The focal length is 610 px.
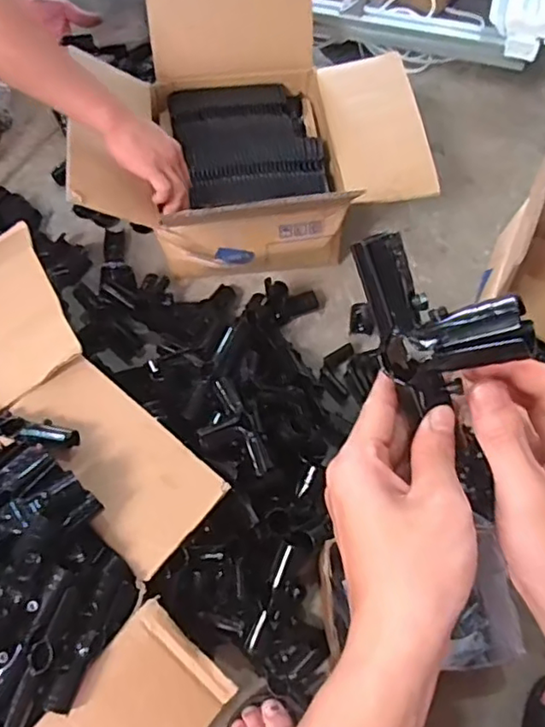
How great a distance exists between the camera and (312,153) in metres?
0.967

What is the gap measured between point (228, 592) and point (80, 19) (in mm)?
932

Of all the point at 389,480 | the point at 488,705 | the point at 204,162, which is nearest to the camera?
the point at 389,480

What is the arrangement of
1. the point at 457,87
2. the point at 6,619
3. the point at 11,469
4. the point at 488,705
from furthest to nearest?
the point at 457,87 → the point at 488,705 → the point at 11,469 → the point at 6,619

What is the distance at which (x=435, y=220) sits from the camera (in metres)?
1.045

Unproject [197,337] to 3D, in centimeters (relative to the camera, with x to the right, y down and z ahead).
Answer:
(-10.6, -3.7, 86.9)

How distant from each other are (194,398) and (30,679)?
0.352 metres

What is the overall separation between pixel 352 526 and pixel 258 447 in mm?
423

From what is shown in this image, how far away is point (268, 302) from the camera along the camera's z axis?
918 millimetres

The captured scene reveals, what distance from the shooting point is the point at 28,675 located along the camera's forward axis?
552 millimetres

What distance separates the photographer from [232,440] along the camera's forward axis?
72.1 centimetres

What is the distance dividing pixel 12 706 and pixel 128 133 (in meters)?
0.677

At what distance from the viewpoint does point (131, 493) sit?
667mm

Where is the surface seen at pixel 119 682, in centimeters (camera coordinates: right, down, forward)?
(-15.3, 31.6, 59.5)

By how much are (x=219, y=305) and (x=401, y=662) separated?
2.329 feet

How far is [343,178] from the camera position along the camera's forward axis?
93.5 cm

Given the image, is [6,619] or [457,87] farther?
[457,87]

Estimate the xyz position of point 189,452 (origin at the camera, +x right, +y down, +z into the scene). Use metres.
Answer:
(-0.095, 0.102, 0.693)

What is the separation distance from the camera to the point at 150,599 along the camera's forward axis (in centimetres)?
62.7

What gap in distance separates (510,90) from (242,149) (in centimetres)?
60.8

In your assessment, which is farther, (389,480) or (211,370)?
(211,370)

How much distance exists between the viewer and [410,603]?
10.72 inches

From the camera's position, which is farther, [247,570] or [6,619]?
[247,570]
